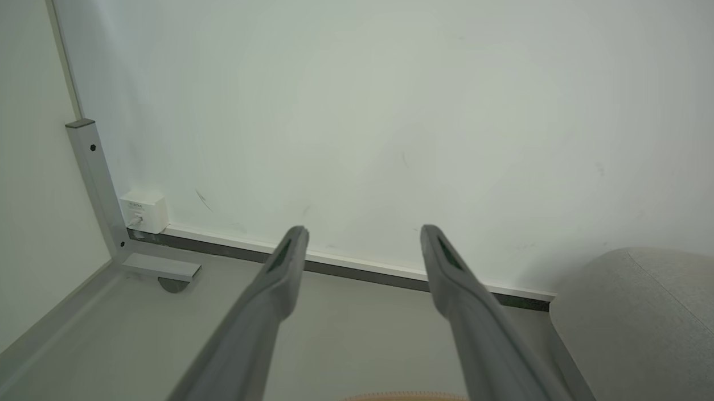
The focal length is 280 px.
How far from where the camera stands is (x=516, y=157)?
0.593 metres

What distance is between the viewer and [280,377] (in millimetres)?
522

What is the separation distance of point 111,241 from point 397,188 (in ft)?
2.062

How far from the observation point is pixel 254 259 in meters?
0.762

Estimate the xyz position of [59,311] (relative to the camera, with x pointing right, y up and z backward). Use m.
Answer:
(-0.565, -0.211, -0.486)

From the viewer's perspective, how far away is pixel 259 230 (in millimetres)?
721

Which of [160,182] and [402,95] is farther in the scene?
[160,182]

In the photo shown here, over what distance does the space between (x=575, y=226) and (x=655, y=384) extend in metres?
0.364

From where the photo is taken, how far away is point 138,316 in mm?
573

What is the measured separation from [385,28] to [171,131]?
19.68 inches

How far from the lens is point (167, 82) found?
565mm

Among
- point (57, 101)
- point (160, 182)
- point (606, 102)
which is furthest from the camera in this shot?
point (160, 182)

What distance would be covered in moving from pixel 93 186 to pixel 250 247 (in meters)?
0.350

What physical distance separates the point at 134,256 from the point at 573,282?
991 mm

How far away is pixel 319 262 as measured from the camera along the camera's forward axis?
756mm

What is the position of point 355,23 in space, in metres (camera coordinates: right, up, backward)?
(-0.004, 0.316, -0.501)

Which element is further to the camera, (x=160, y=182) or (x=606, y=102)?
(x=160, y=182)

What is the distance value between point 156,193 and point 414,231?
2.137ft

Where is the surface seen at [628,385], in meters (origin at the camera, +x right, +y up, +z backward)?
(0.448, -0.305, -0.416)

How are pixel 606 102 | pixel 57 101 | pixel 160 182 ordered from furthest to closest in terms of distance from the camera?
pixel 160 182
pixel 606 102
pixel 57 101

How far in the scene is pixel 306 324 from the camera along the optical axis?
63.6 cm

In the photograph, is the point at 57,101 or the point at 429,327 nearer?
the point at 57,101

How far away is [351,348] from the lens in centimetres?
60.0
